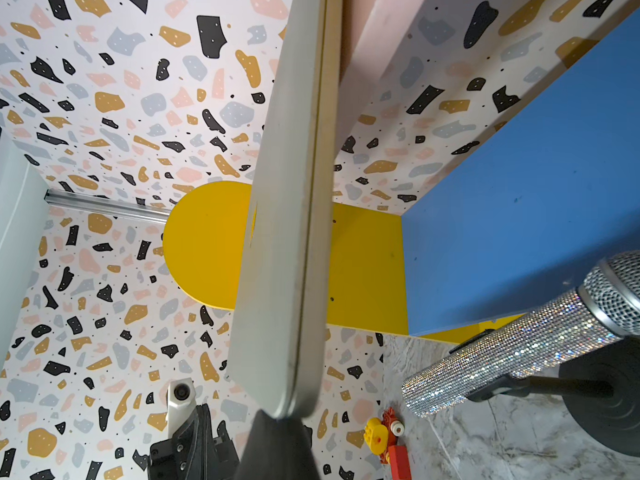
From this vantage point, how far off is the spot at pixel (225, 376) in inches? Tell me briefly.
The z-distance from the camera to the spot at pixel (225, 376) is 30.8 inches.

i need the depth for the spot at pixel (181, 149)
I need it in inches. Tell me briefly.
Relative to the camera, the spot at pixel (181, 149) sits at a depth of 23.4 inches.

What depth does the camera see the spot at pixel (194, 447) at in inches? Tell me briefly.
The distance from the camera to the spot at pixel (194, 447) is 12.3 inches.

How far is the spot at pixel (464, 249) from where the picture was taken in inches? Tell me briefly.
In this image, the depth of the spot at pixel (464, 249) is roughly 16.8 inches.

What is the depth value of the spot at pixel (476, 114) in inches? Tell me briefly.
The z-distance from the camera to the spot at pixel (476, 114) is 19.9 inches.

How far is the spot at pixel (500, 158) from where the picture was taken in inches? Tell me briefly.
The depth of the spot at pixel (500, 158) is 15.7 inches.

